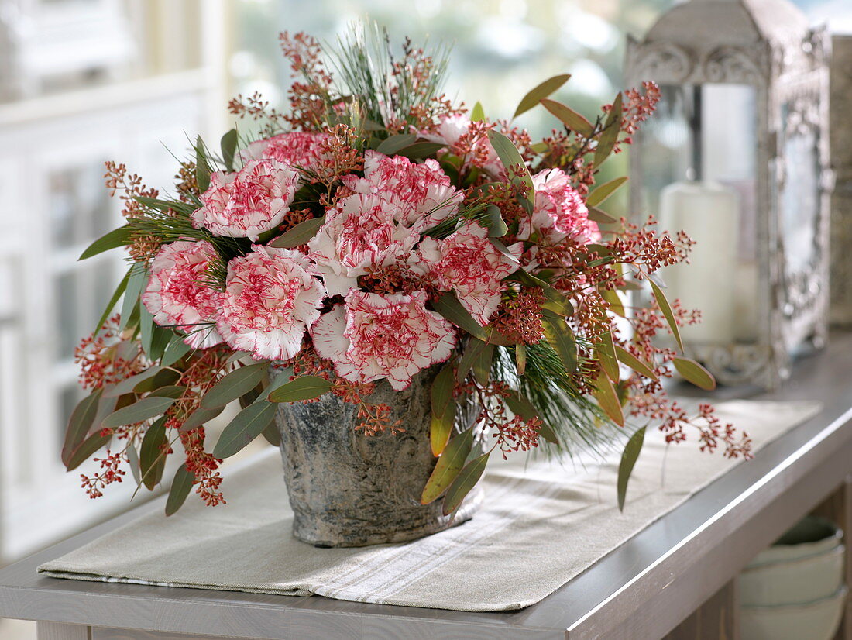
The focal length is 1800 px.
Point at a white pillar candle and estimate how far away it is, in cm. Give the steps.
Location: (705, 256)
Edges: (697, 184), (712, 342)
Apparent span = sqrt((712 - 697)**2 + (342 - 184)**2) = 159 px
Physical span ~ 13.8 cm
Depth = focal length * physical span / apparent span = 1800 * 13.8 / 159 = 156.2 cm
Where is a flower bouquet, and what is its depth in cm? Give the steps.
Location: (384, 300)
Edges: (77, 351), (686, 254)
Apparent span = sqrt((686 - 77)**2 + (351 - 254)**2) = 617 px
Physical span ~ 37.8 cm
Depth = focal length * physical span / apparent span = 1800 * 37.8 / 617 = 110.3 cm
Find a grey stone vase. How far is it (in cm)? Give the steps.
Location: (365, 469)
Edges: (284, 470), (477, 487)
Apparent span = sqrt((477 - 284)**2 + (487 - 470)**2) = 194 px
Physical span ~ 12.0 cm
Depth = focal length * physical span / apparent span = 1800 * 12.0 / 194 = 111.3 cm
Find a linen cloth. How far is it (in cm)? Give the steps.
Location: (432, 568)
Edges: (39, 568), (814, 412)
Apparent span = sqrt((814 - 39)**2 + (568 - 412)**2) = 791 px
Physical span ~ 50.4 cm
Depth = focal length * physical span / apparent span = 1800 * 50.4 / 791 = 114.7 cm
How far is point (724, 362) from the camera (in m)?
1.567
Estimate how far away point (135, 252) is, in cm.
108.6
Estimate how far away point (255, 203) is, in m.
1.039
